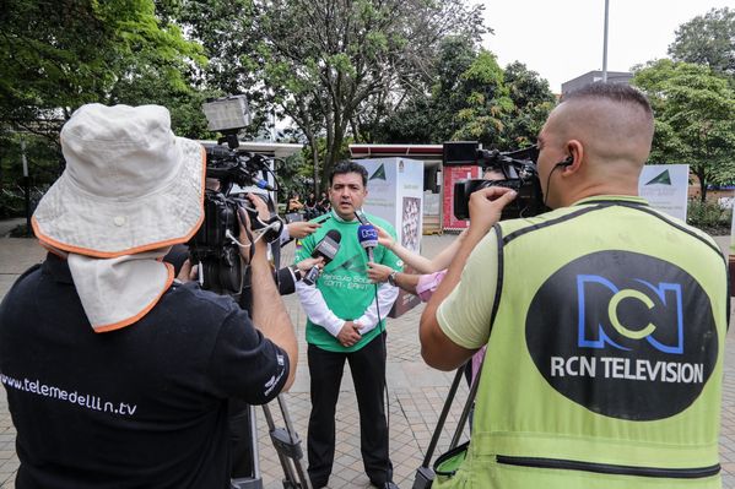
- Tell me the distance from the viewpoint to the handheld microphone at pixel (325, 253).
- I'd estimate 296.4 cm.
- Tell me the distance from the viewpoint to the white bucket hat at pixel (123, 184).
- I'd estimate 154.4 cm.
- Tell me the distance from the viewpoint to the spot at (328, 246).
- I'd estimate 296.5 cm.
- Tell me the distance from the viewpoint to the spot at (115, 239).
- I'd estimate 154.0 cm.
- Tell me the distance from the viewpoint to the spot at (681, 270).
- I'd estimate 156.7 cm.
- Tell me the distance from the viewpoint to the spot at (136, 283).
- I'd estimate 155.0 cm.
